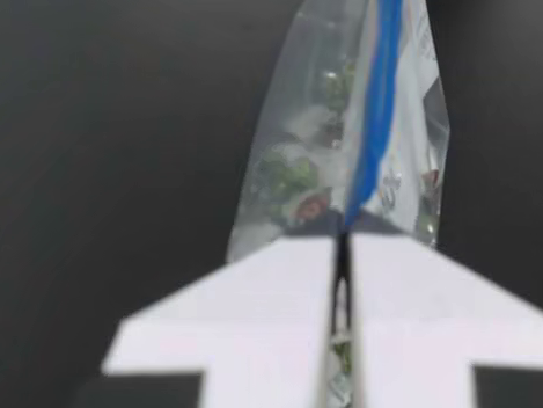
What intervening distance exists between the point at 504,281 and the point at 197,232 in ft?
0.412

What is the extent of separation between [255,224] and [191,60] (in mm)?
114

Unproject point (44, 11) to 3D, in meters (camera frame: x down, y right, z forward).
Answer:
(-0.103, -0.120, 0.400)

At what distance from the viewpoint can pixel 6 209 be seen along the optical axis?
0.314 meters

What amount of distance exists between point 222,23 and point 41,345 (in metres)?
0.198

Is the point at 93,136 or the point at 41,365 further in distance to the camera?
the point at 93,136

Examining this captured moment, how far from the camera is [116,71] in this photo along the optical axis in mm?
370

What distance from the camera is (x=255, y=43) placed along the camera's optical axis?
0.384 metres

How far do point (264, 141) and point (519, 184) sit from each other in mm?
116

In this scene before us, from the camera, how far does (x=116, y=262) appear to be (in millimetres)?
297

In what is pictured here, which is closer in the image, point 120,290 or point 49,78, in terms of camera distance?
point 120,290

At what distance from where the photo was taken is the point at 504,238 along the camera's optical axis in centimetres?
30.4

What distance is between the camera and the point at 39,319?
11.06 inches

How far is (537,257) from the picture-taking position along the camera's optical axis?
0.977 ft

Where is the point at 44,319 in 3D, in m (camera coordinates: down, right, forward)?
(0.042, -0.083, 0.281)

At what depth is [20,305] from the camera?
0.285 m

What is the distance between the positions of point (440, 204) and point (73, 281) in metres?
0.153

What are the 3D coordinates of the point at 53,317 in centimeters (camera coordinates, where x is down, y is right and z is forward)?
(4.2, -8.0, 28.2)

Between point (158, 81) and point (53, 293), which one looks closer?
point (53, 293)

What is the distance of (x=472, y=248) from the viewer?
30.0 centimetres

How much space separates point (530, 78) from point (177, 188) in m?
0.189
